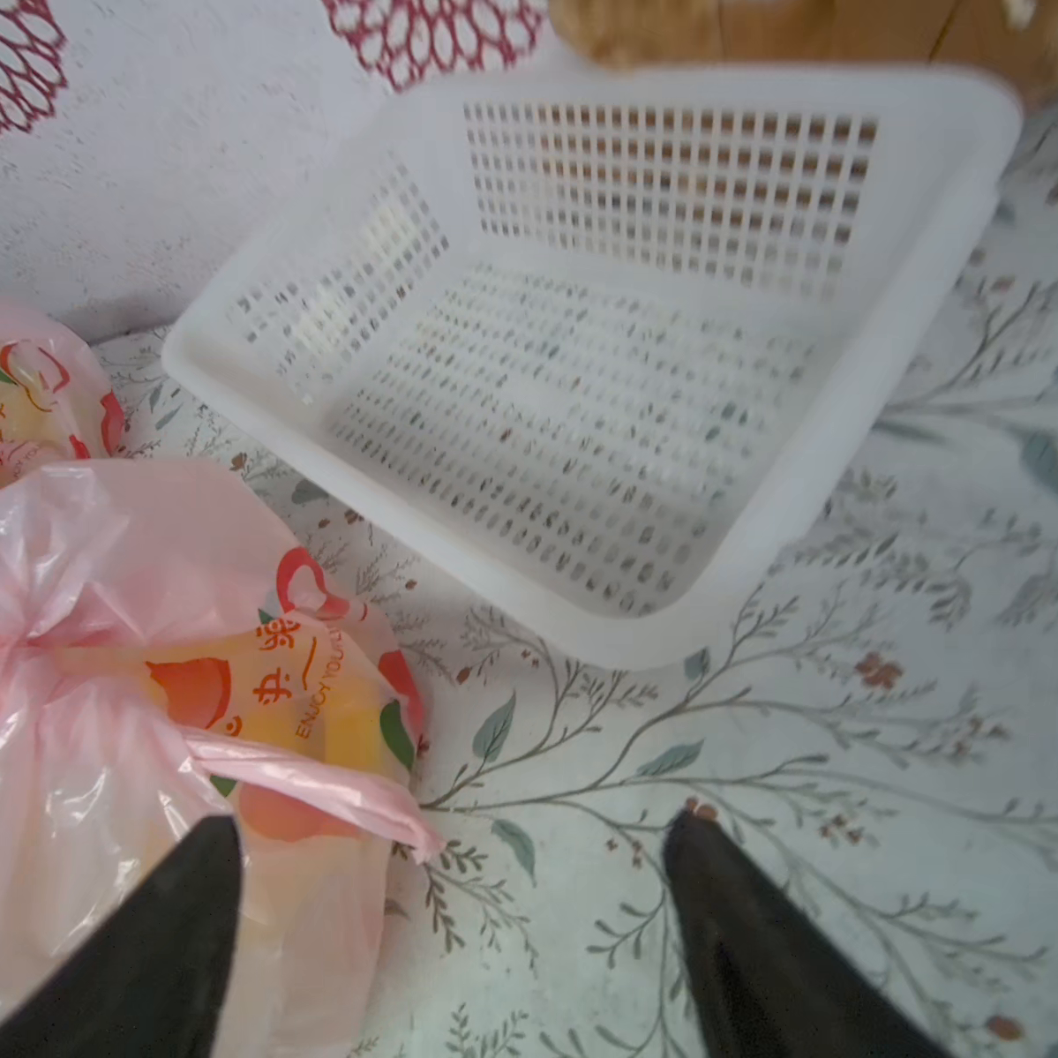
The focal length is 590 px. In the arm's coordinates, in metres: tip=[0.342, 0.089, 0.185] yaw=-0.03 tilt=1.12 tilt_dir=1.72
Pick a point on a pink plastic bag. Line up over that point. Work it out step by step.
Pink plastic bag: pixel (48, 784)
Where the gripper would land: (620, 927)
Gap right in the picture ~ -0.164 m
Gap up in the picture ~ 0.033 m
Picture right, in the arm's axes = (cos(yaw), sin(yaw)) = (cos(-0.03), sin(-0.03)) = (1.000, -0.030)
Picture up, in the arm's axes = (-sin(yaw), cos(yaw)) = (0.030, 1.000)
Move = gap right * picture right + gap up * picture up = -0.164 * (1.000, -0.030) + 0.033 * (0.030, 1.000) = (-0.163, 0.038) m
Target = tip + move = (0.342, 0.089) + (-0.163, 0.038) = (0.179, 0.127) m
Distance to move = sqrt((-0.163)**2 + 0.038**2) = 0.167 m
Already lined up (within 0.02 m)? 0.167 >= 0.02, so no
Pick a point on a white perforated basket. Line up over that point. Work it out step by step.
White perforated basket: pixel (566, 327)
Where the gripper would land: (620, 927)
Gap right in the picture ~ 0.015 m (measured in the arm's xy plane; from this camera angle, the point appears left of the landing spot)
Gap up in the picture ~ 0.310 m
Picture right, in the arm's axes = (cos(yaw), sin(yaw)) = (cos(-0.03), sin(-0.03)) = (1.000, -0.030)
Picture up, in the arm's axes = (-sin(yaw), cos(yaw)) = (0.030, 1.000)
Move = gap right * picture right + gap up * picture up = 0.015 * (1.000, -0.030) + 0.310 * (0.030, 1.000) = (0.024, 0.310) m
Target = tip + move = (0.342, 0.089) + (0.024, 0.310) = (0.366, 0.399) m
Distance to move = sqrt(0.024**2 + 0.310**2) = 0.311 m
Already lined up (within 0.02 m)? 0.311 >= 0.02, so no
